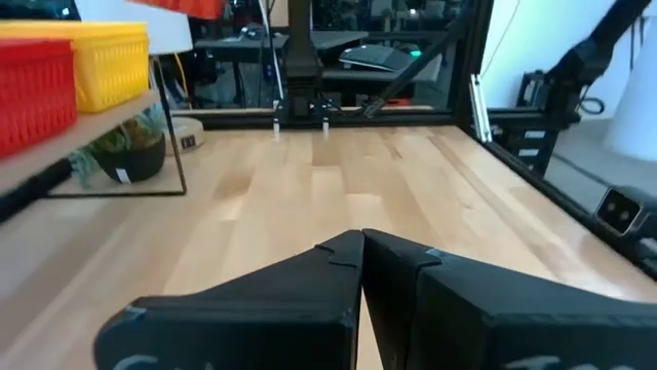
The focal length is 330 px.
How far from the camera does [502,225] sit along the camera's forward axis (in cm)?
41.7

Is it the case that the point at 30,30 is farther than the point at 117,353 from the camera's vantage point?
Yes

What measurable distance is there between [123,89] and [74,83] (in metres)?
0.073

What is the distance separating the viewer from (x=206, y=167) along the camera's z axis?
58.5cm

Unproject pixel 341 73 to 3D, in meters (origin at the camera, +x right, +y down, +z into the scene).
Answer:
(0.032, -0.376, 1.087)

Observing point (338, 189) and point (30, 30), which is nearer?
point (30, 30)

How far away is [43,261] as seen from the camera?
35.3cm

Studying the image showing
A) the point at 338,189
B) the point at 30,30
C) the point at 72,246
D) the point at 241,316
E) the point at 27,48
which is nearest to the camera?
the point at 241,316

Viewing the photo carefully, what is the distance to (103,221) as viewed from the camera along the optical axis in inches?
16.81

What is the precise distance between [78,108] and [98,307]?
0.180 meters

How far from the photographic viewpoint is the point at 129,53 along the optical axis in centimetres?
33.5

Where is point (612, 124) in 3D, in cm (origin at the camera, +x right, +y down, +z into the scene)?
(287.5, -65.2, 336.4)

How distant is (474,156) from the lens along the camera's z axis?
2.059ft

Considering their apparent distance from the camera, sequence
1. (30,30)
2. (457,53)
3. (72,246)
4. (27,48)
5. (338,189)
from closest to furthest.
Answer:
(27,48) → (30,30) → (72,246) → (338,189) → (457,53)

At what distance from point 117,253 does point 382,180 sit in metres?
0.369

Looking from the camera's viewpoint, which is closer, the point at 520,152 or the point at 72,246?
the point at 72,246

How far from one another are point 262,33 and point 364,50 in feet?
1.248

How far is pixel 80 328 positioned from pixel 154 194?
0.252m

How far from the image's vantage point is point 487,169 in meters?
0.577

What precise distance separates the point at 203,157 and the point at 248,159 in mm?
87

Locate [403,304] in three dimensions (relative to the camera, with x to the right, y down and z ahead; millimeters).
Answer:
(15, 24, 70)

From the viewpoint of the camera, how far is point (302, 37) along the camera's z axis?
611 millimetres

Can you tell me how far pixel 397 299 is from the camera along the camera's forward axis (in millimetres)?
73
